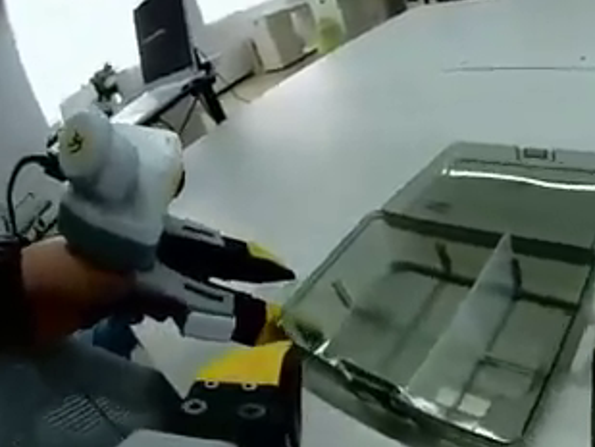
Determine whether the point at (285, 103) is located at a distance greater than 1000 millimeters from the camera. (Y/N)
N
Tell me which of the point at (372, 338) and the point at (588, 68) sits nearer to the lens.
point at (372, 338)
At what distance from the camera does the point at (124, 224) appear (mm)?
201
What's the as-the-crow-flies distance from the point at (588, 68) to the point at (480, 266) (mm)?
385
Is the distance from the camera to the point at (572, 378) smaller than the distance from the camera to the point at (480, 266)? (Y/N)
Y
